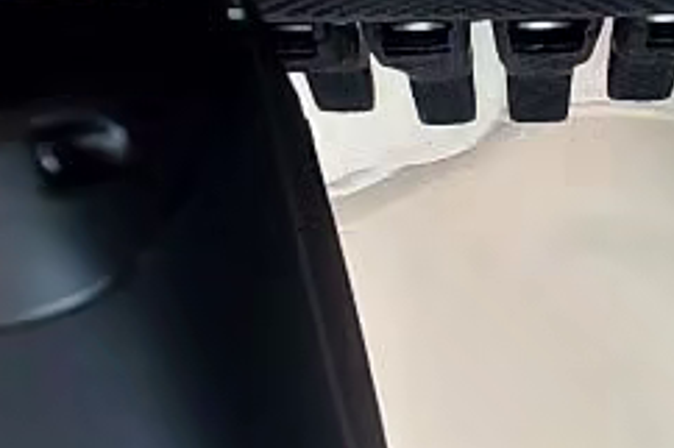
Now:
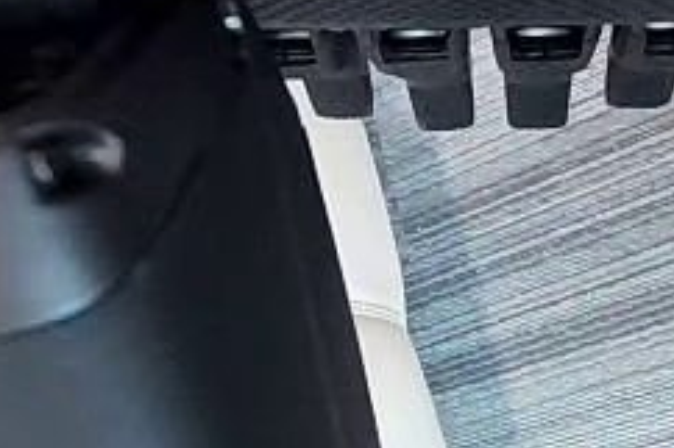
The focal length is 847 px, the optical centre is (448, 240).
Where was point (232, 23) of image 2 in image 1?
on the gripper
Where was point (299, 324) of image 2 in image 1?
on the gripper
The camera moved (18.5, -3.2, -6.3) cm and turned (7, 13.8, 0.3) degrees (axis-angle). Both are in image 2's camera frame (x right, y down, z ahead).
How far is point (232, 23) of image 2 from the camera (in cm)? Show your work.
Same point in image 1: it moves with the camera, so can't triangulate
Estimated depth ≈ 6.6 cm
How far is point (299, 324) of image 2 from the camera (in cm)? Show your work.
Same point in image 1: it moves with the camera, so can't triangulate
Estimated depth ≈ 6.7 cm
